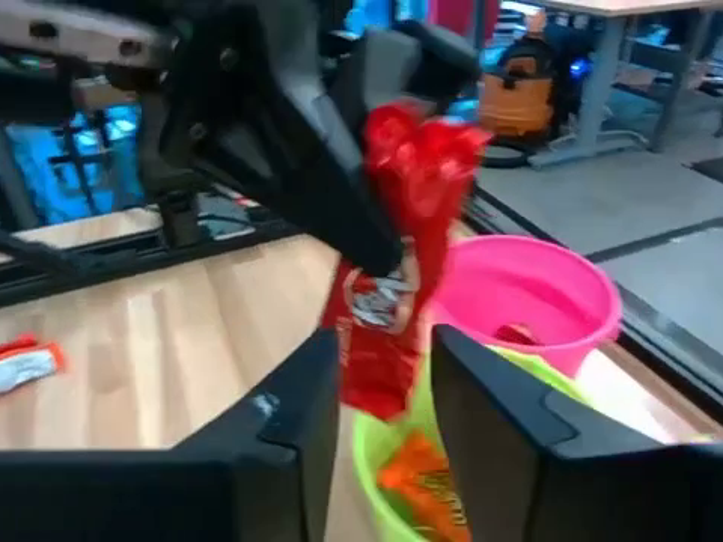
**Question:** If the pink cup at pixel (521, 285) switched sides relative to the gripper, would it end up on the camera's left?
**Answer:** Yes

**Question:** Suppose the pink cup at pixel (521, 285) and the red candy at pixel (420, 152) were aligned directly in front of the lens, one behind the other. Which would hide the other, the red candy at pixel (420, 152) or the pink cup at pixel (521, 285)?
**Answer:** The red candy

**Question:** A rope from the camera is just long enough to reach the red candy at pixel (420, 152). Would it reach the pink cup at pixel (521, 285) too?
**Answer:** No

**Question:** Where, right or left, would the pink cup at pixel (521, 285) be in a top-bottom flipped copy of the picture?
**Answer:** Right

